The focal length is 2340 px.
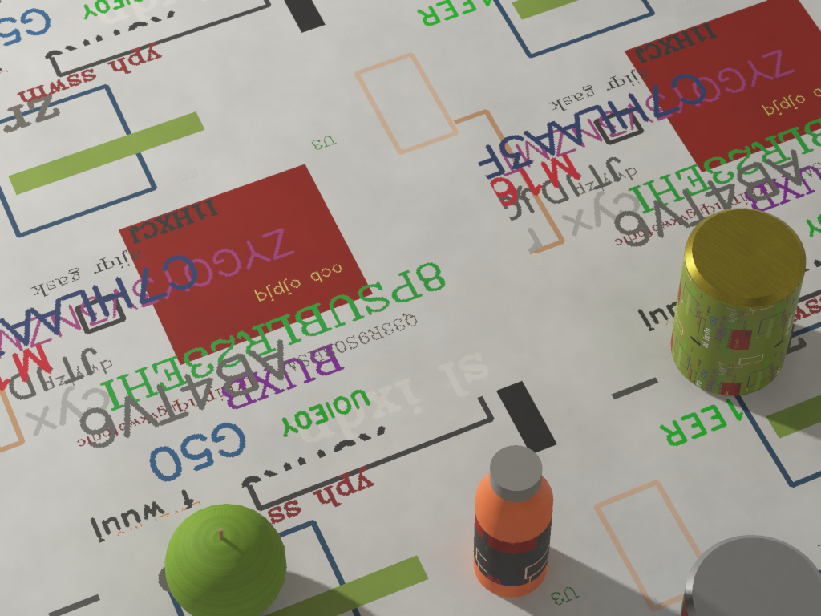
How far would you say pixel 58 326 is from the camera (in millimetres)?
1529

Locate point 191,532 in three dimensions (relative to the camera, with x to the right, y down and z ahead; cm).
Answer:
(-12.9, 13.2, 137.3)

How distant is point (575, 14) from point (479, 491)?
0.45 m

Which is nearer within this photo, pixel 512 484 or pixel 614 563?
pixel 512 484

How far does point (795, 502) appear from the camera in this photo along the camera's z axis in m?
1.45

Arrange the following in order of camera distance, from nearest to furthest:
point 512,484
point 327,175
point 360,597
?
point 512,484
point 360,597
point 327,175

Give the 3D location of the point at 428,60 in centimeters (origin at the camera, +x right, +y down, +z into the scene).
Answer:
(1.3, -17.5, 165.1)

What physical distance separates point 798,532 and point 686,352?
133 mm

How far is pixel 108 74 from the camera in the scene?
1.65 metres

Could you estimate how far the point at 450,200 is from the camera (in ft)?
5.19

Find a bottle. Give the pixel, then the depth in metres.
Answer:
[512,524], 1.345 metres

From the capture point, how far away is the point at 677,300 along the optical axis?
1.47 meters

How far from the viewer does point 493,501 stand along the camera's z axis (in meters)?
1.34

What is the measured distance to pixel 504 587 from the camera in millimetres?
1407

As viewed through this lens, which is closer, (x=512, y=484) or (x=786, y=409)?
(x=512, y=484)

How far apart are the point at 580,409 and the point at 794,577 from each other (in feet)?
0.61

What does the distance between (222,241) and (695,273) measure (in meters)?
0.34

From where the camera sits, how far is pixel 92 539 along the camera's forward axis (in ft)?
4.73
